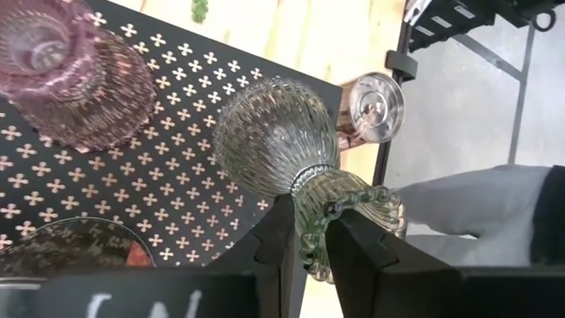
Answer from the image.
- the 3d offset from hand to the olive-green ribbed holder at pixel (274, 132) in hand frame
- Left: 1.4 centimeters, up: 2.5 centimeters, forward: 2.1 centimeters
